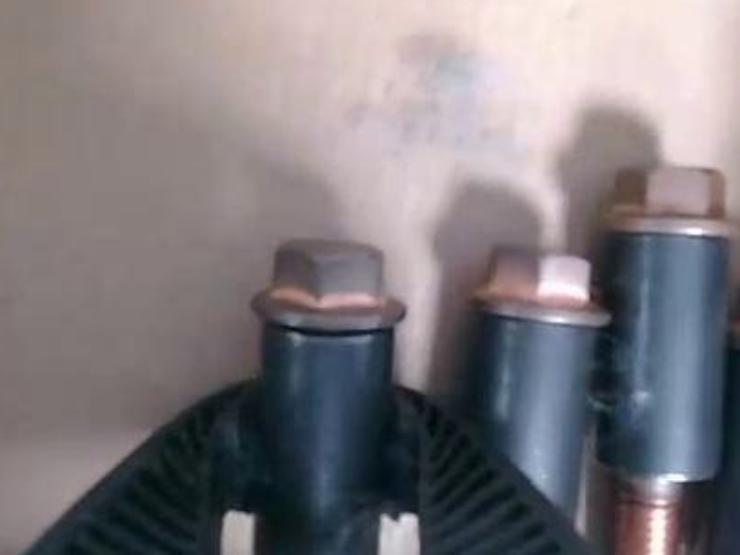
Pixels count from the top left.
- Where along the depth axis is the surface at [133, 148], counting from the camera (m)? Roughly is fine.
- 0.12 meters
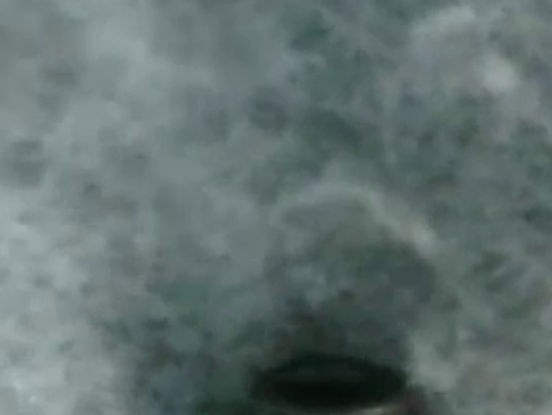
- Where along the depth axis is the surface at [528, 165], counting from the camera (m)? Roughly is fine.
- 0.12 meters
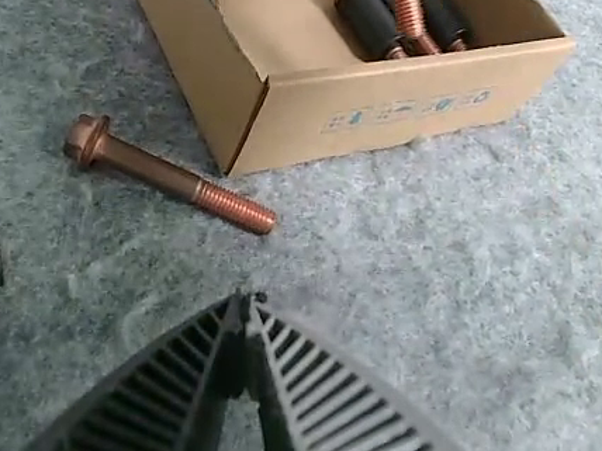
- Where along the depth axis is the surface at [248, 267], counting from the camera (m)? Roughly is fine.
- 0.21 meters
